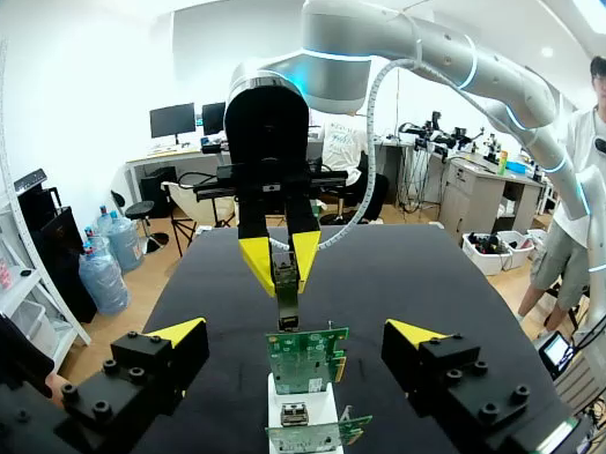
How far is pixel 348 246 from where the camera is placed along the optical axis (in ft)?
1.82

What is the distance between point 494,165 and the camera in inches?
72.07

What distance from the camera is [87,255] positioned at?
106.0 centimetres

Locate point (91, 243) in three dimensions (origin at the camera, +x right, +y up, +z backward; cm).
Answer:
(-139.6, -9.5, -116.1)

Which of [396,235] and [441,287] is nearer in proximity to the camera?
[441,287]

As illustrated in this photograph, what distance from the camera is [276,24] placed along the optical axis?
2.04 meters

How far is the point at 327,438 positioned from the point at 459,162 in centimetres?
214.0

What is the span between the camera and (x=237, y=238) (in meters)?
0.59

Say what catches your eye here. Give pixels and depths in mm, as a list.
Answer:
- card [307, 358]: 191 mm
- module [285, 289]: 169 mm

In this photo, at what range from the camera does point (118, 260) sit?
1.50 m

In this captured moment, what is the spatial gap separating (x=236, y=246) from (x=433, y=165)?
7.242 feet

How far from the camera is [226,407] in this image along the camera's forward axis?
0.23m

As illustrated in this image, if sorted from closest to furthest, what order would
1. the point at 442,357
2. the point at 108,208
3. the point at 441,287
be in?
the point at 442,357 → the point at 441,287 → the point at 108,208

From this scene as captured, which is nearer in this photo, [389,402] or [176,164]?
[389,402]

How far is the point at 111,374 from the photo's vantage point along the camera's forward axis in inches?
1.93

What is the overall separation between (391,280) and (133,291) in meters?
1.70

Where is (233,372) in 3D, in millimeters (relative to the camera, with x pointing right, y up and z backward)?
(-93, -195, -275)

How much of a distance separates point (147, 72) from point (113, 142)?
44.45 inches
